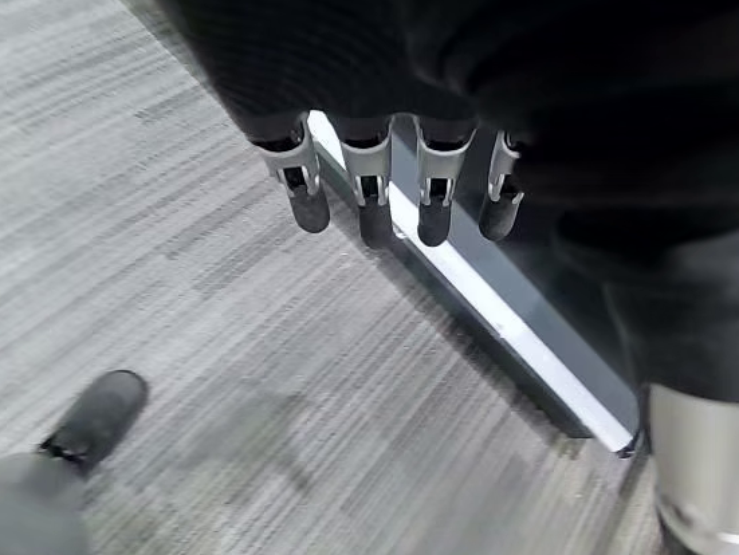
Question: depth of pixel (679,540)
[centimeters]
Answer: 7.5 centimetres

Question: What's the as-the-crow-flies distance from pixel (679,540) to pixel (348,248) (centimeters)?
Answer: 54.4 centimetres

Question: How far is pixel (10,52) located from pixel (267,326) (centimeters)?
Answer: 46.9 centimetres

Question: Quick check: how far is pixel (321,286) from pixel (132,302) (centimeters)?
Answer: 22.1 centimetres

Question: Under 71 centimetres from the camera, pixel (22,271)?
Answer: yes

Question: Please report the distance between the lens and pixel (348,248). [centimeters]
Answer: 60.4 centimetres

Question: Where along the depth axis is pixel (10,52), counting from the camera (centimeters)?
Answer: 56.8 centimetres

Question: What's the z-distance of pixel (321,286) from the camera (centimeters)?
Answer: 57.9 centimetres

